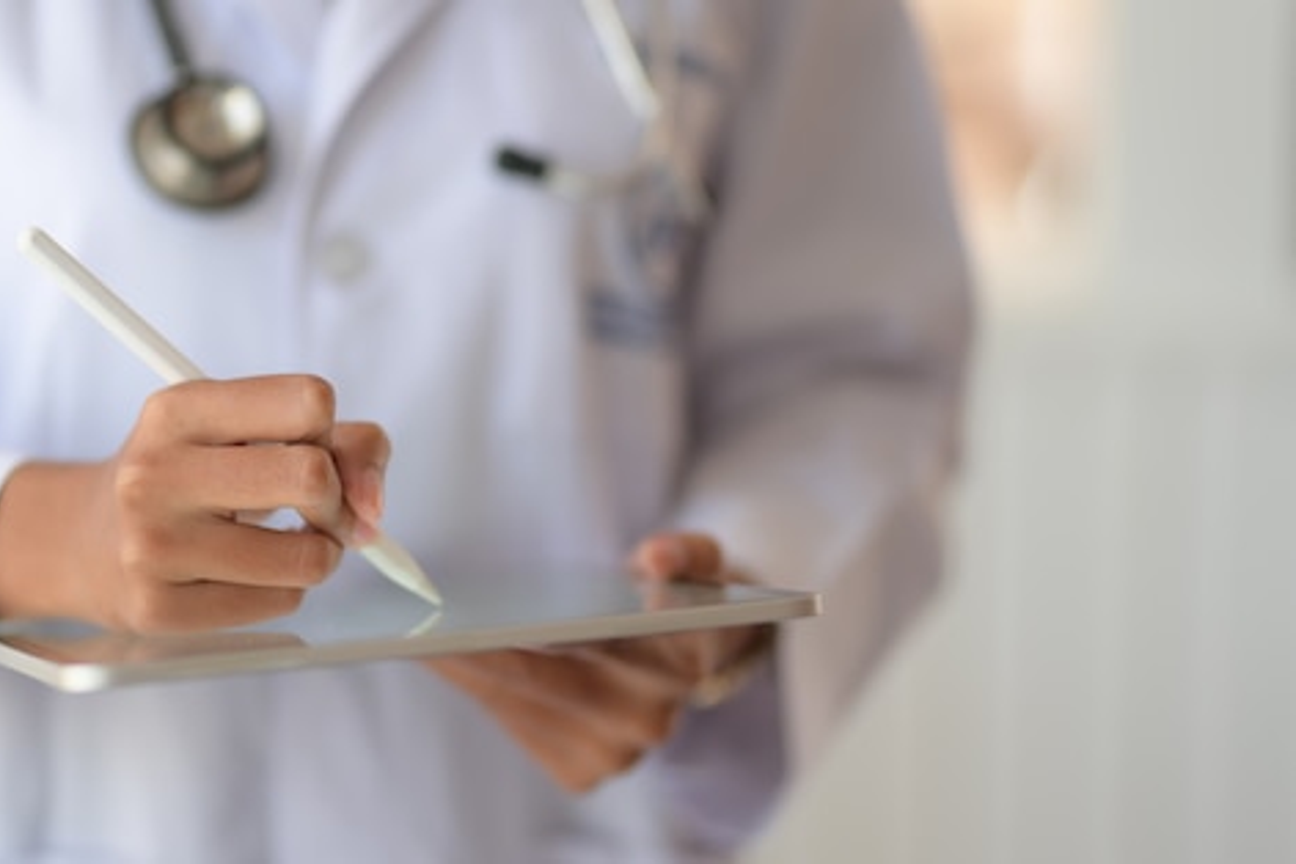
will need to grip the stethoscope chest piece at (202, 141), how wide is it
Tell me briefly.
Answer:
Best guess: 1.8 inches.
What's the camera depth reading for the white stylus pen? Tell me briefly.
Answer:
Depth: 35.4 inches.
The stethoscope chest piece at (202, 141) vs the digital tablet, which is nearer the lens? Tell me briefly.
Answer:
The digital tablet is nearer the lens.
What would a ruler say the white stylus pen is, lengthwise? Tell me briefly.
Answer:
My estimate is 6.2 inches.
